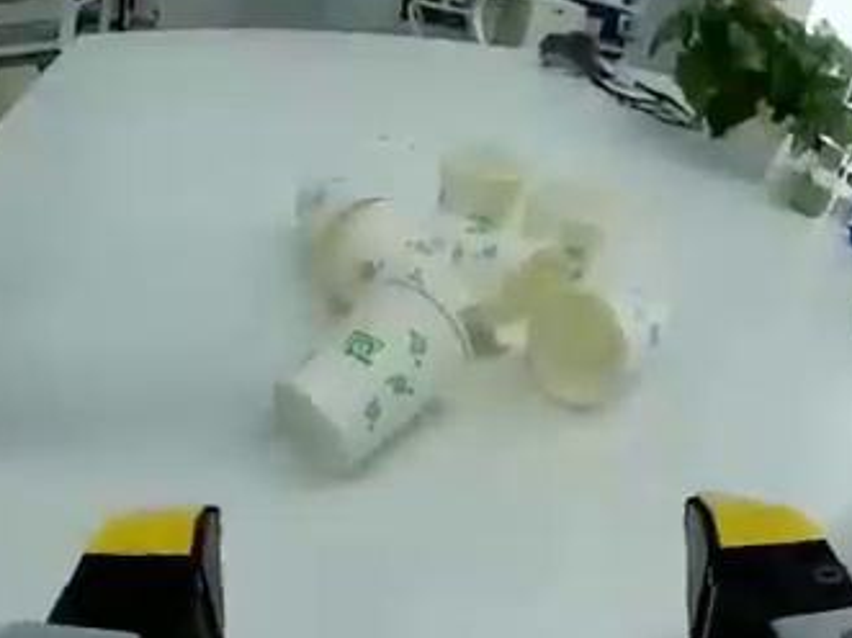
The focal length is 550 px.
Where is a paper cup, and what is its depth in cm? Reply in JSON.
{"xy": [397, 353], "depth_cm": 25.3}
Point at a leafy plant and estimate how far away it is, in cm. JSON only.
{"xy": [752, 63], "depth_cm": 67.0}
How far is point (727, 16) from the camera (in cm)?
69.8
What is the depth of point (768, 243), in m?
0.596
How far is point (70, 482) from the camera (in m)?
0.205
